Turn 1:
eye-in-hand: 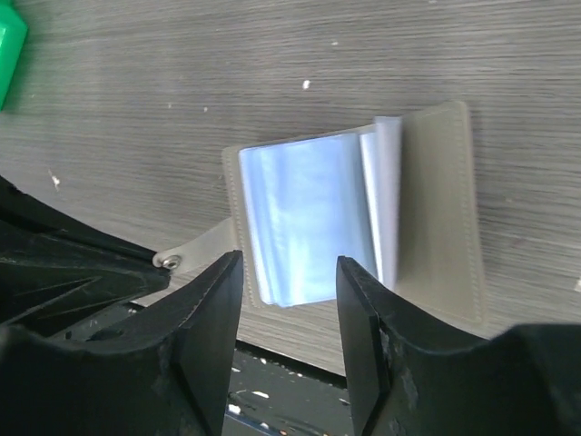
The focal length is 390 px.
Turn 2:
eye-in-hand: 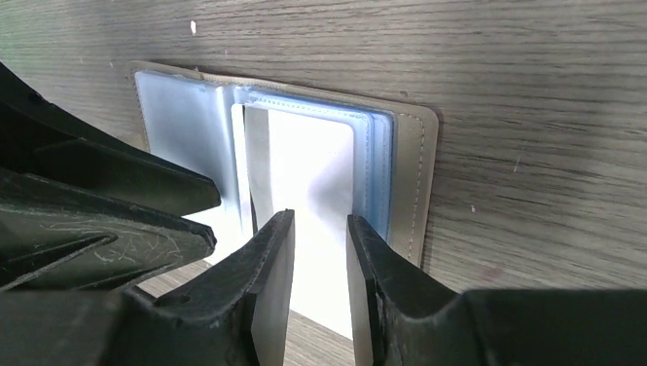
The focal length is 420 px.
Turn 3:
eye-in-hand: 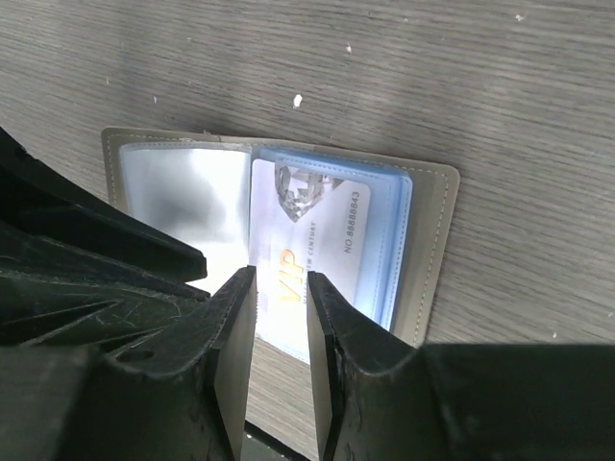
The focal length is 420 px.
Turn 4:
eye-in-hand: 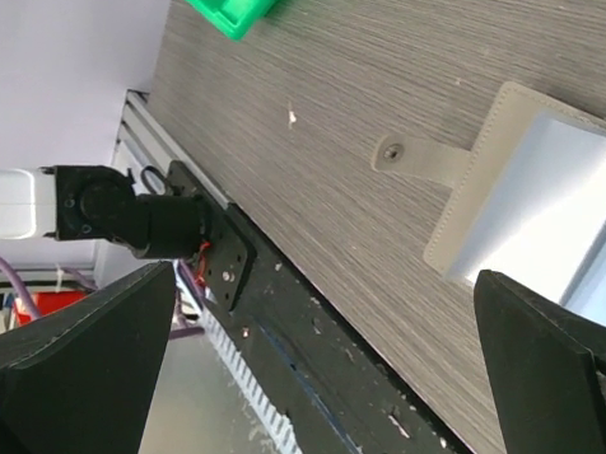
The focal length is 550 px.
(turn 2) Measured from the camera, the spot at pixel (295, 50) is 14.9 cm away.
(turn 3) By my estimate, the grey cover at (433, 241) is 16.6 cm from the camera.
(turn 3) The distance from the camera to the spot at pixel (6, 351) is 3.3 cm.
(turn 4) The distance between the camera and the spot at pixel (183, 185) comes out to 59.0 cm.
